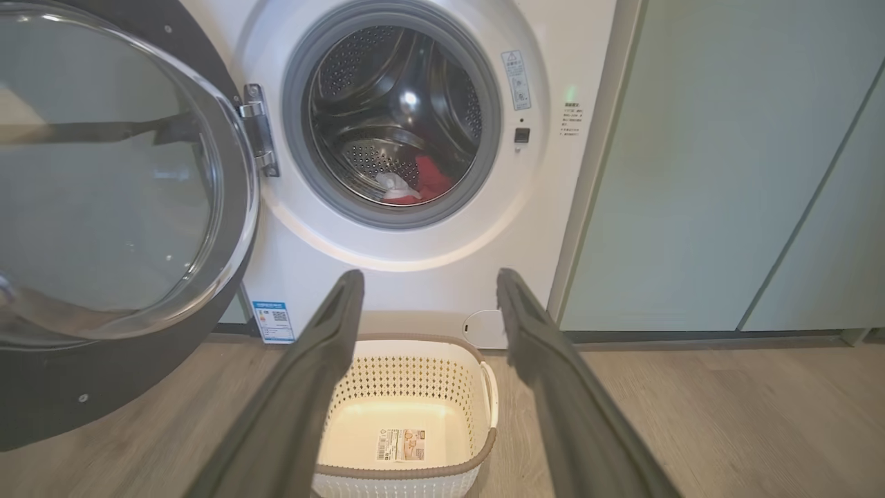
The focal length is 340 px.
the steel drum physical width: 26 cm
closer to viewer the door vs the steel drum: the door
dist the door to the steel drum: 36 cm
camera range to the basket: 61 cm
